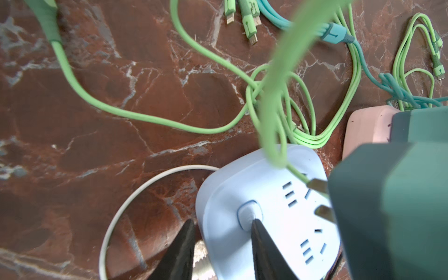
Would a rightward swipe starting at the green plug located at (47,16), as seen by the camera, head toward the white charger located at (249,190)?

yes

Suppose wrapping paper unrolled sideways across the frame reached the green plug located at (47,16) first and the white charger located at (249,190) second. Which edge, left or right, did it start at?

left

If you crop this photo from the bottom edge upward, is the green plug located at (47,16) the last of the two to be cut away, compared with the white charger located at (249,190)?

yes

